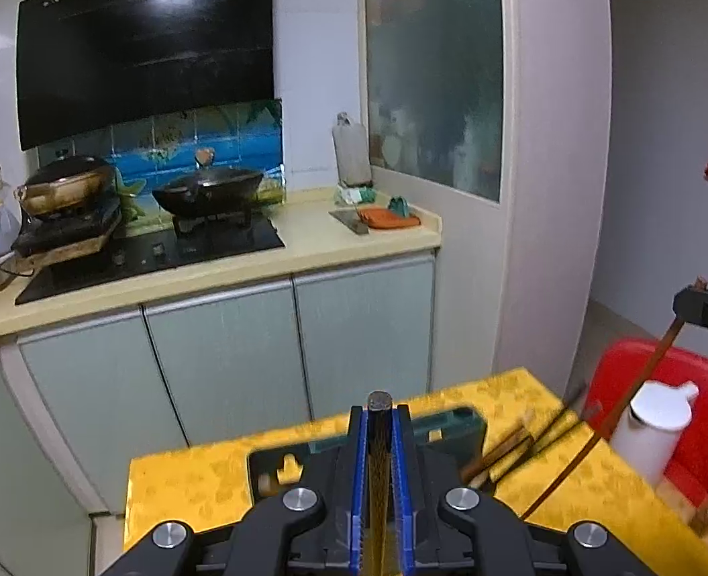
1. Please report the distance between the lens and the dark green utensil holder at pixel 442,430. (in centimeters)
About 34.2 cm.
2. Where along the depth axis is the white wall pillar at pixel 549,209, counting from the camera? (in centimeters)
About 82.1 cm.
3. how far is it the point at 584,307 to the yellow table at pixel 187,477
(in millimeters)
About 1004 mm.
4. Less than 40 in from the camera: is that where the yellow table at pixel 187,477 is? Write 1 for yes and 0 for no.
1
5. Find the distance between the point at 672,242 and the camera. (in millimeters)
About 1635 mm.
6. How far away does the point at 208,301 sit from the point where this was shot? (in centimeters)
About 92.1 cm.
